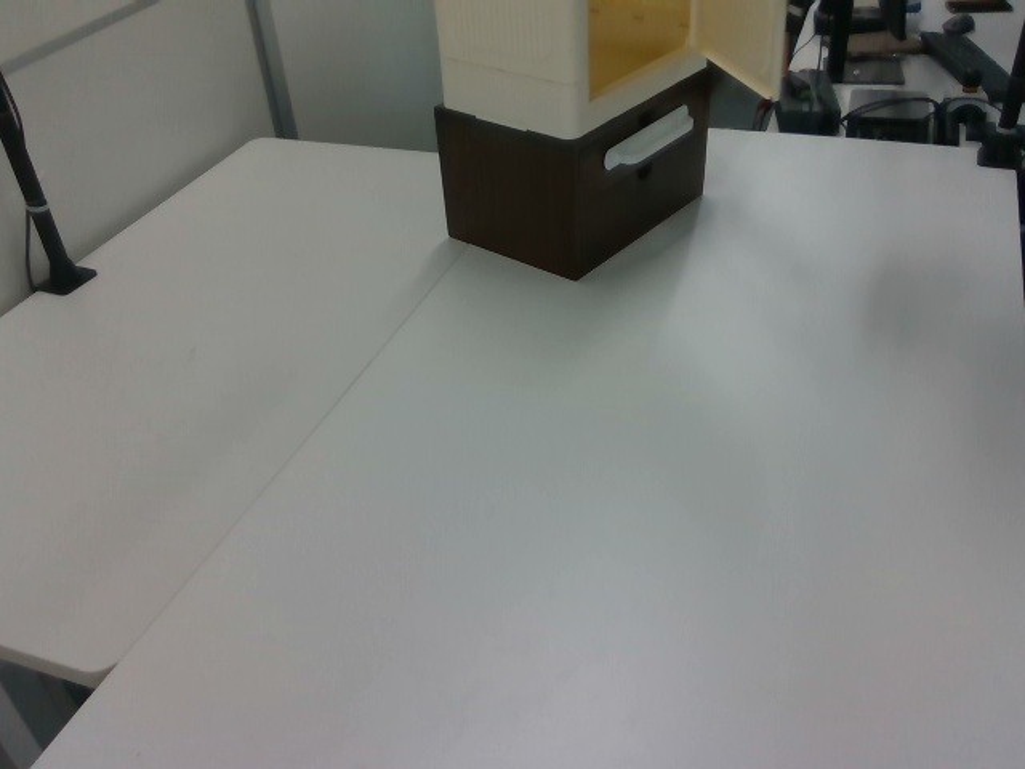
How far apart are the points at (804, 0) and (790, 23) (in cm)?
4.6
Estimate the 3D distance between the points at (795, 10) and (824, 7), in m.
0.101
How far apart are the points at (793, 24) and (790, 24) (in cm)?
0.4
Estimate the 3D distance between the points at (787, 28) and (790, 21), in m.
0.010
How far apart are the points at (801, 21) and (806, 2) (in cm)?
3.8
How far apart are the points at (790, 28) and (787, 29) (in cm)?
1.1
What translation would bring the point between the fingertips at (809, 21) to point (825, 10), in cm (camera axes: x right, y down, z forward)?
2.8, -2.3, 2.4
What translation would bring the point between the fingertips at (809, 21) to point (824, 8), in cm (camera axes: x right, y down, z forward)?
2.6, -2.6, 2.5
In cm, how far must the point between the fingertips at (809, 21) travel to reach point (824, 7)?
4.4
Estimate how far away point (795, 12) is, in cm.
118.7
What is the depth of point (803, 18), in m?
1.190
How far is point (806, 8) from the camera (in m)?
1.181
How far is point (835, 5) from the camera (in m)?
1.251
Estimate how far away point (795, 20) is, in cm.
119.0
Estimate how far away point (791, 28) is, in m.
1.198
